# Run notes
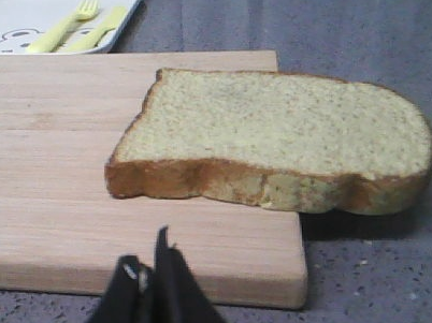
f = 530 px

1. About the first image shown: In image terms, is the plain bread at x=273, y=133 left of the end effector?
no
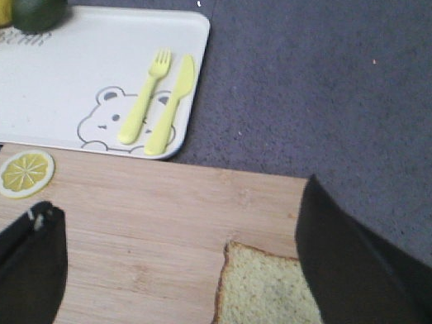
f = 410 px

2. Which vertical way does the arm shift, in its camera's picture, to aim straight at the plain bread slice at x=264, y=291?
down
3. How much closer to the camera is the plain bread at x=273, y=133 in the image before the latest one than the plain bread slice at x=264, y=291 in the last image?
6.6 centimetres
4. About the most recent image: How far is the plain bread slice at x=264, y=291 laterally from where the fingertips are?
6.8 centimetres right
